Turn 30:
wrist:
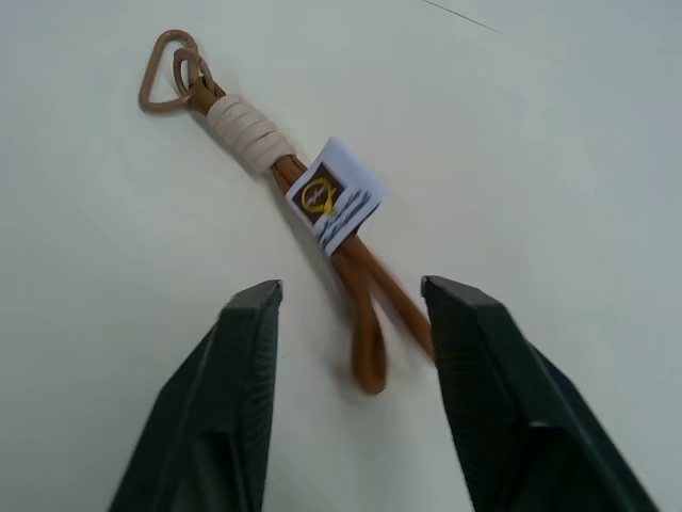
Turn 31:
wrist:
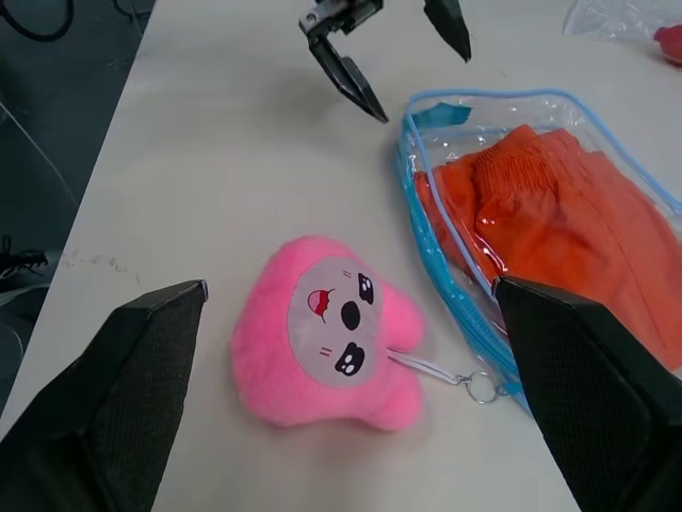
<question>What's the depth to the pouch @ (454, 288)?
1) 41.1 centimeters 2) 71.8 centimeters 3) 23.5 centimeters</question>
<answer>3</answer>
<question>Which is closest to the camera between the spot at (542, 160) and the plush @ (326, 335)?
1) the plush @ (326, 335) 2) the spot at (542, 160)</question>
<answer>1</answer>
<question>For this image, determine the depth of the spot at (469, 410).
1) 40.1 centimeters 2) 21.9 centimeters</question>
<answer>2</answer>
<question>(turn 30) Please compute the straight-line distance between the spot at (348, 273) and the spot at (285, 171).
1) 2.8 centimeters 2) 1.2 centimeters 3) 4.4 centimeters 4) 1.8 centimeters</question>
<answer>3</answer>
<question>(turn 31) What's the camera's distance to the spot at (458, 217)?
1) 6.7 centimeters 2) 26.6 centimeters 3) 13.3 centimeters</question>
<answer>2</answer>
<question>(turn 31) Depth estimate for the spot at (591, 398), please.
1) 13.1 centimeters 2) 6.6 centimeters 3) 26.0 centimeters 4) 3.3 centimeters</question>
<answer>2</answer>
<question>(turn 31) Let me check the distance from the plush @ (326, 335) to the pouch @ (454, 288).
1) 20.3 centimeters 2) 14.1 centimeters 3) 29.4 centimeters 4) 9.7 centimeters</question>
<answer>4</answer>
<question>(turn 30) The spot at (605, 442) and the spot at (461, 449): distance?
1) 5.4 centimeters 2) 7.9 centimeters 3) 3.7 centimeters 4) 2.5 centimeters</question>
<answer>4</answer>
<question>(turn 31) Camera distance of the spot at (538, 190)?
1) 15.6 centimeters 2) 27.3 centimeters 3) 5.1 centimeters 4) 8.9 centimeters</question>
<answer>2</answer>
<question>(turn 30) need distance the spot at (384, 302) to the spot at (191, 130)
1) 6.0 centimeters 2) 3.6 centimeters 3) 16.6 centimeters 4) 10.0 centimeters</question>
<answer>4</answer>
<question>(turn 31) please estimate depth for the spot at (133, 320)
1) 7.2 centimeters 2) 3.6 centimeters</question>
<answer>1</answer>
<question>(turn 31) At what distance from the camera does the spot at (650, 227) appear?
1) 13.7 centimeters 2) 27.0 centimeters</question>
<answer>2</answer>
